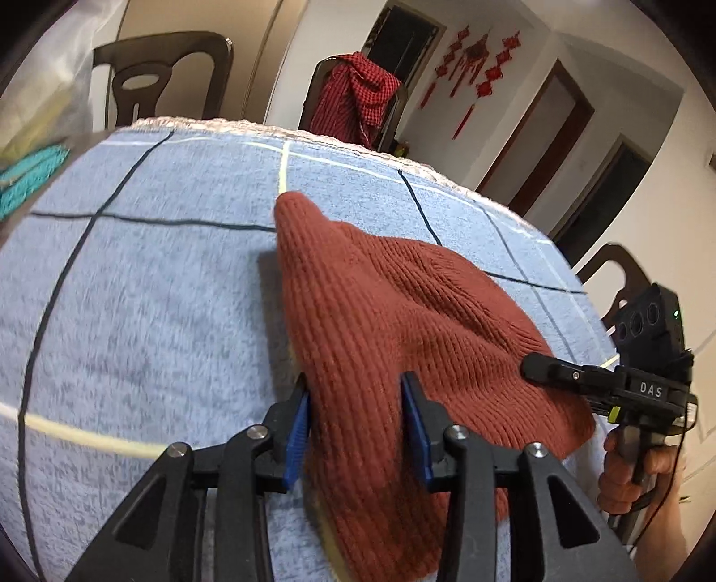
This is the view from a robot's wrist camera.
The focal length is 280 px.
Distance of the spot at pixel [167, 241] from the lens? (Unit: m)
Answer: 0.15 metres from the camera.
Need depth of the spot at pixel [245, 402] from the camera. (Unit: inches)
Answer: Roughly 5 inches.
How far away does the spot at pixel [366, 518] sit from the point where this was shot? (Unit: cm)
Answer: The depth is 8 centimetres.
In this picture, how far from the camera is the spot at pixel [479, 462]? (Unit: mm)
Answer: About 62 millimetres.
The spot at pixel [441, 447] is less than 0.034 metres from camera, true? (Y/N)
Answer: N
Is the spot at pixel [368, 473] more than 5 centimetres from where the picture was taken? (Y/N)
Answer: Y
